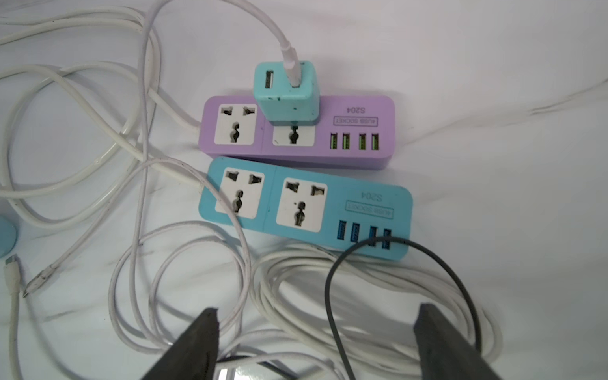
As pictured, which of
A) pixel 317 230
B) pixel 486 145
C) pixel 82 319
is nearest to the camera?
pixel 317 230

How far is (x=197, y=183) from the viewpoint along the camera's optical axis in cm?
23.2

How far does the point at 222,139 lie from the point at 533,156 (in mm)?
249

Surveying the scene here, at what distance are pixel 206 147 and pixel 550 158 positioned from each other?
274 mm

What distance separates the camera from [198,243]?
0.227 m

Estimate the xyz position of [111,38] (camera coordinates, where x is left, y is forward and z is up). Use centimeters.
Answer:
(21.4, 29.1, 15.8)

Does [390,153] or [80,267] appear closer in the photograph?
[390,153]

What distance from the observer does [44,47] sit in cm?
30.3

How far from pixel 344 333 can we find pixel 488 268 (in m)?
0.116

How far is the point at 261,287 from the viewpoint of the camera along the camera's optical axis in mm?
204

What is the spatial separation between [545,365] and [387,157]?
168 millimetres

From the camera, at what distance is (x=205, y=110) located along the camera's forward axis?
22.3cm

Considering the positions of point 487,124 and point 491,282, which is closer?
point 491,282

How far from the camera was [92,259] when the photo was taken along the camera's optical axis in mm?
243

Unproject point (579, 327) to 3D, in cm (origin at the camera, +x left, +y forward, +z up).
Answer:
(-18.9, 18.2, -8.8)

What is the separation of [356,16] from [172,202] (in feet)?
0.788

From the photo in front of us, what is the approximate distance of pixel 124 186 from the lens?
0.243 m

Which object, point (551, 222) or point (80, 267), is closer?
point (551, 222)

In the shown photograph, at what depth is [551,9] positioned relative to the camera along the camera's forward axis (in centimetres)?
22.4

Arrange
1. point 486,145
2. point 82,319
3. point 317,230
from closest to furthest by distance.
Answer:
1. point 317,230
2. point 486,145
3. point 82,319

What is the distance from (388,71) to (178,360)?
9.59 inches

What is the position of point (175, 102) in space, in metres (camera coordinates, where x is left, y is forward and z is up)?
(0.127, 0.262, 0.082)

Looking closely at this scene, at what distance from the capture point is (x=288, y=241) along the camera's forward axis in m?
0.219
